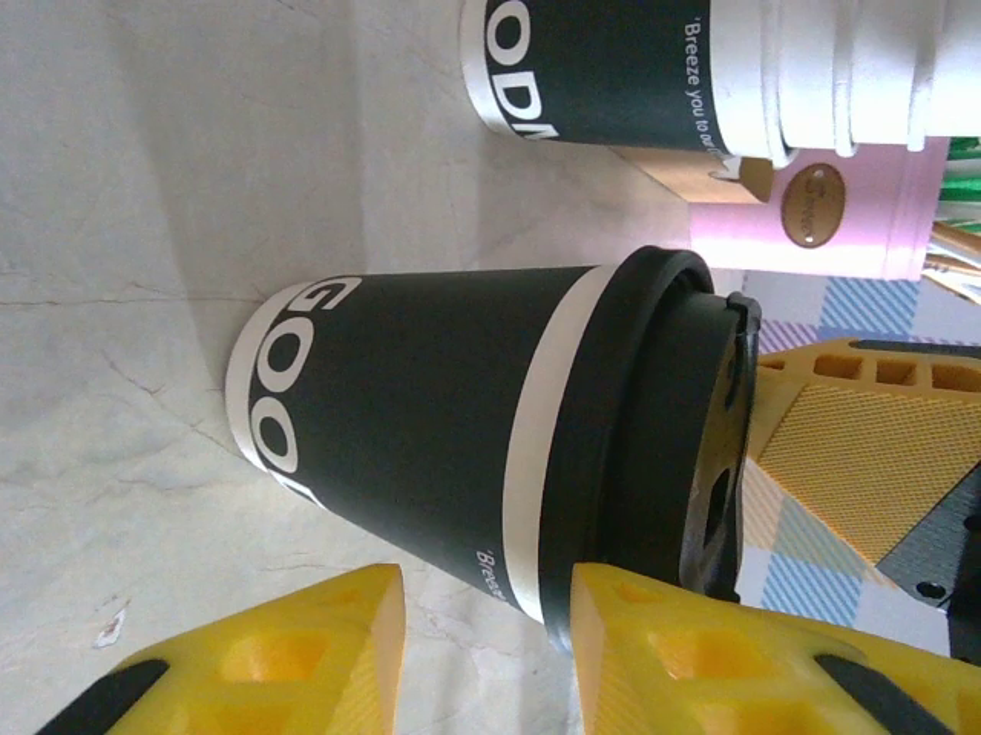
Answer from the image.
To reach the dark paper cup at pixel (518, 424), what x, y, z offset in inches should be added to the fingertip position? Axes are the camera's: x right, y up, z backward.
(0.2, 1.0, -0.4)
Please determine the vector pointing from the gripper's fingertips to the round brown label, with components in inches along the camera axes (x right, y up, z backward).
(9.1, 5.8, -12.9)
